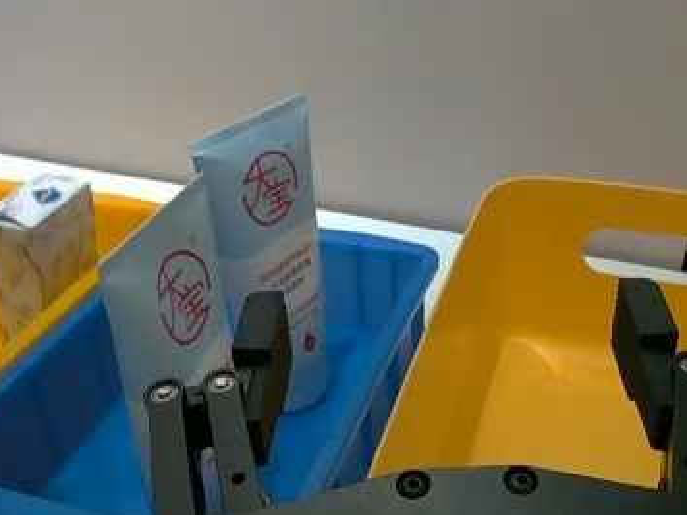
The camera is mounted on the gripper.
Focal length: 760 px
viewer distance to point (620, 35) = 18.1 inches
depth to point (406, 95) = 21.7 inches
point (535, 309) depth from viewpoint = 17.8 inches
